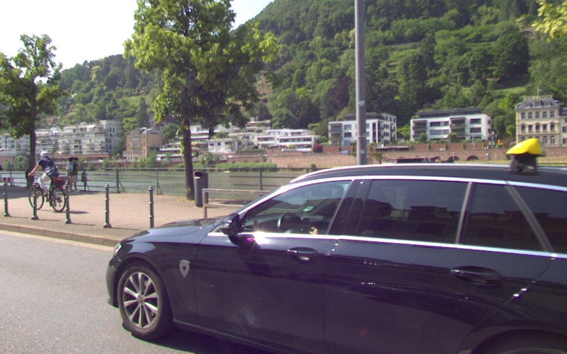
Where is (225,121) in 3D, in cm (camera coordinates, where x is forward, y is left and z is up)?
(1670, 211, 194)

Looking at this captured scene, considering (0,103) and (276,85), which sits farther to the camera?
(0,103)

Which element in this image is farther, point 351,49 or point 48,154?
point 48,154

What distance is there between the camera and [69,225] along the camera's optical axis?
10229 millimetres

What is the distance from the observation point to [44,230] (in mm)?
9683

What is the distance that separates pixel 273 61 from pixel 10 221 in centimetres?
812

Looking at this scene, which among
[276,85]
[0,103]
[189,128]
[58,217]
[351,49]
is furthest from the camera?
[0,103]

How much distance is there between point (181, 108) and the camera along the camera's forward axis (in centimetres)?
1460

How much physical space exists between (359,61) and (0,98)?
2250 cm

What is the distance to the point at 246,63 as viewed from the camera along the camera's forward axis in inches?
578

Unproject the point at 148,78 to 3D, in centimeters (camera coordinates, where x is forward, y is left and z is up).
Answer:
(1586, 468, 333)

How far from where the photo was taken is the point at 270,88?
561 inches

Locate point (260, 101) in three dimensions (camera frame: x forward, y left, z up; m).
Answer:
(16.66, 0.83, 2.62)

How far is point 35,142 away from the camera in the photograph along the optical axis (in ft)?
75.0

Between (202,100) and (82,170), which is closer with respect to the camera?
(202,100)

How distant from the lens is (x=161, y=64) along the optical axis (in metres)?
14.5

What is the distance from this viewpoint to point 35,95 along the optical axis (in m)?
22.4

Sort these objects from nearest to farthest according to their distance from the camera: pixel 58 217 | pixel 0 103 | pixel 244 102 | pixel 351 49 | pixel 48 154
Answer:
pixel 351 49 < pixel 58 217 < pixel 48 154 < pixel 244 102 < pixel 0 103

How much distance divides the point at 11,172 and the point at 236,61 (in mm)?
16856

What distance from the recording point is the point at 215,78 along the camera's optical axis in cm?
1367

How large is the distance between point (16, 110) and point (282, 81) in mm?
15854

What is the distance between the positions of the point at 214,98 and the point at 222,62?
1.20m

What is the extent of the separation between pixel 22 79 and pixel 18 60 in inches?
72.0
